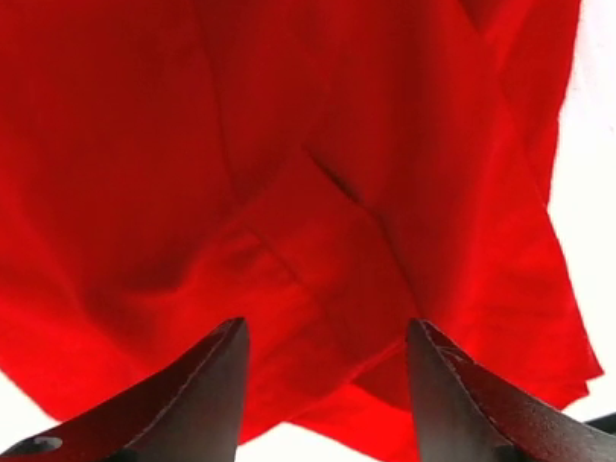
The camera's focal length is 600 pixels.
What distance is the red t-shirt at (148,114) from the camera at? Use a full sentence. From where the picture was taken, the red t-shirt at (148,114) is about 160 mm away.
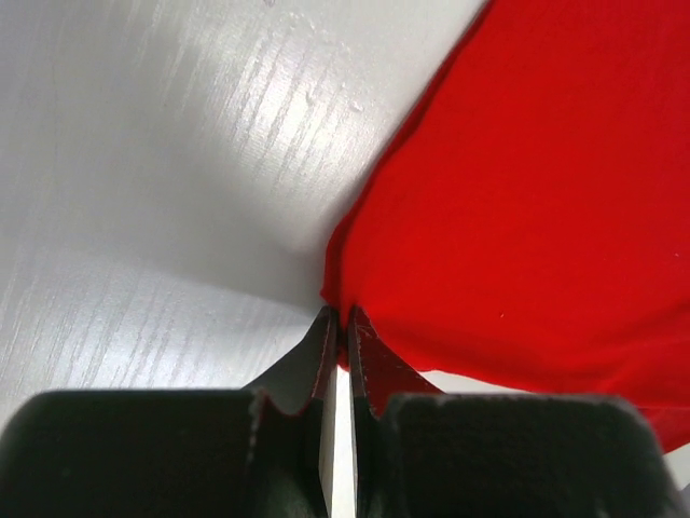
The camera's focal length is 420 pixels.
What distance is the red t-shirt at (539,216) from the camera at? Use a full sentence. From where the picture was taken, the red t-shirt at (539,216) is about 172 mm away.
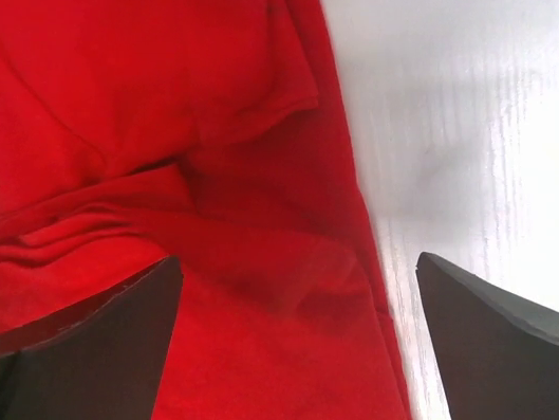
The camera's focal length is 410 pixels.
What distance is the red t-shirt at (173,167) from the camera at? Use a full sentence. From where the picture was taken, the red t-shirt at (173,167) is about 200 mm away.
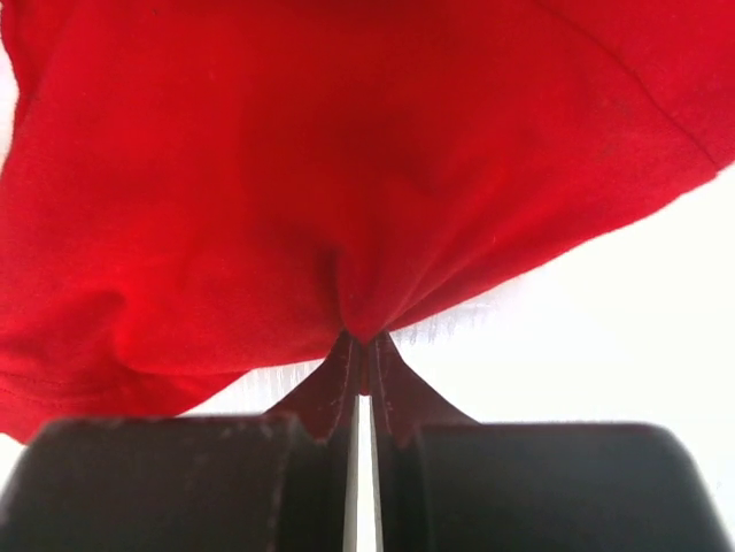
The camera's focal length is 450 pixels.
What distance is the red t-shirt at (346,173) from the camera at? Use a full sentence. From where the picture was taken, the red t-shirt at (346,173) is about 125 mm away.
